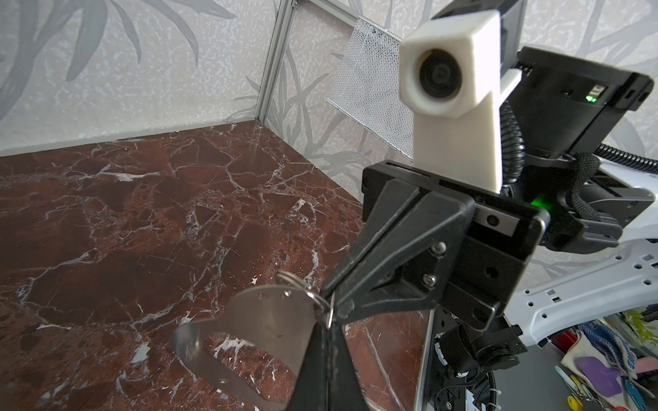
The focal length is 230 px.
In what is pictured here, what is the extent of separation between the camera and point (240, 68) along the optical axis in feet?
2.18

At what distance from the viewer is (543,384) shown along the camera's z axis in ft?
1.64

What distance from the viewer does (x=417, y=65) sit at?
0.10 m

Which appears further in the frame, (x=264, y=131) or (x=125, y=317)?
(x=264, y=131)

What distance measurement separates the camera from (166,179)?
1.476 ft

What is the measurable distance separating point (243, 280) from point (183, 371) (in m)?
0.13

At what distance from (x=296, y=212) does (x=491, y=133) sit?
465mm

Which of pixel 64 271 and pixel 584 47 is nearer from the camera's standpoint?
pixel 64 271

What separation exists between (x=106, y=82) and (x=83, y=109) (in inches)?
2.44

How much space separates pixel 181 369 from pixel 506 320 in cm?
44.8

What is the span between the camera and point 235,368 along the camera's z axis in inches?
11.66

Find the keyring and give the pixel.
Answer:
[263, 320]

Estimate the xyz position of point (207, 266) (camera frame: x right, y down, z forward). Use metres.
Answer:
(-0.193, 0.093, 0.369)

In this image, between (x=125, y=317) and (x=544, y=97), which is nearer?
(x=544, y=97)

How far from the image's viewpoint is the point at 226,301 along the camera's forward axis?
1.133ft

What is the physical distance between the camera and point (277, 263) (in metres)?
0.43

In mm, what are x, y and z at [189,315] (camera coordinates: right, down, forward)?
(-188, 141, 313)

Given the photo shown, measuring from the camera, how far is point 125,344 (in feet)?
0.88
